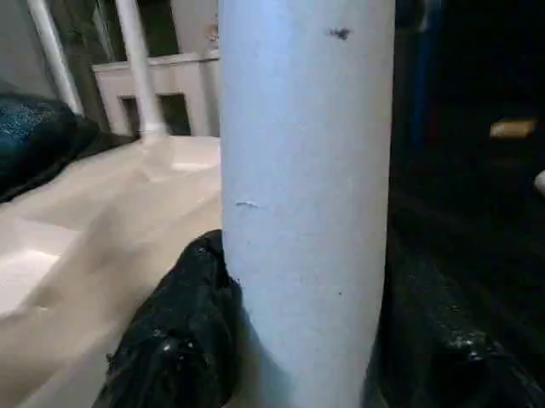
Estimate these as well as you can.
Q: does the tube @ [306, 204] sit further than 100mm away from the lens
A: no
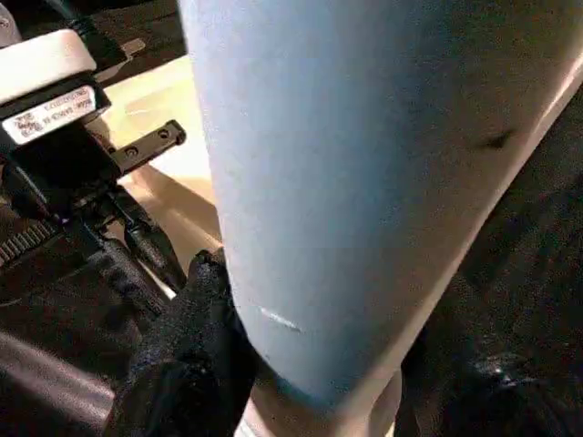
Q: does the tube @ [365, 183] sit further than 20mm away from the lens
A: yes
